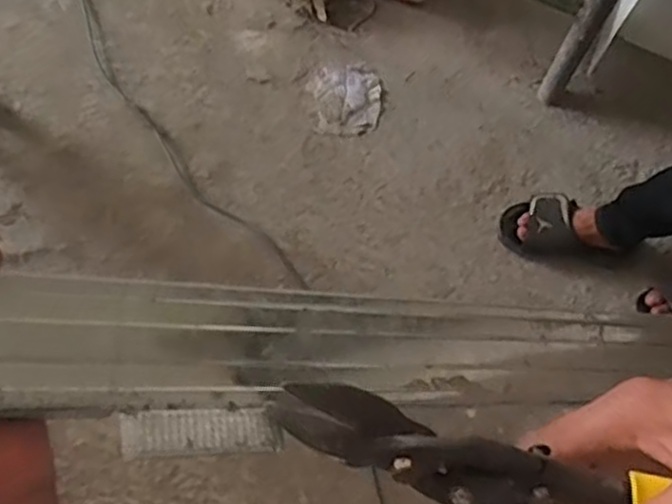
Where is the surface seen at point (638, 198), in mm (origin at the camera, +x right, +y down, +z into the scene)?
(533, -95, 1266)

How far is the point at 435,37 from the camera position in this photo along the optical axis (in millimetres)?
1616

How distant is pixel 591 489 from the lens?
0.904ft

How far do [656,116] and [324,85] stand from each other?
0.721 metres

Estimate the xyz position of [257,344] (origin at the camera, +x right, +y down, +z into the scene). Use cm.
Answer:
(-3.2, 3.7, 29.1)

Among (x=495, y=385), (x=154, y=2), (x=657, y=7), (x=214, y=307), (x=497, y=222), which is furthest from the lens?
(x=154, y=2)

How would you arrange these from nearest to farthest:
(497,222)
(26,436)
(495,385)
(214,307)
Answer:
(26,436), (214,307), (495,385), (497,222)

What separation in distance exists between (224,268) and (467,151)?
56.9 cm

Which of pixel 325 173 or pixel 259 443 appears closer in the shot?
pixel 259 443

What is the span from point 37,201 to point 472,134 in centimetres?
93.9

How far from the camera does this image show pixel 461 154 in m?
1.541

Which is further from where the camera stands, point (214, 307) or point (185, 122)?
point (185, 122)

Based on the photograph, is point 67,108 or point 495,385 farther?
point 67,108

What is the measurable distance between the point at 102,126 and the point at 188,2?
1.151 ft

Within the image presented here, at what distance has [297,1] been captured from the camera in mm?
1615

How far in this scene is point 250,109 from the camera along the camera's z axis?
1571 mm

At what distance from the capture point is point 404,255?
150.5 centimetres

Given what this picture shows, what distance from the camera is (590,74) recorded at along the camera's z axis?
1.560 meters

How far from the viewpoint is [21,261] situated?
151.8cm

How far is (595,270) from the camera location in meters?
1.481

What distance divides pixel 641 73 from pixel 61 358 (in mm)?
1474

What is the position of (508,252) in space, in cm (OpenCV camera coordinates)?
(35.6, 0.1, 148.1)

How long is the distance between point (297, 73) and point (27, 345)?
1417 millimetres
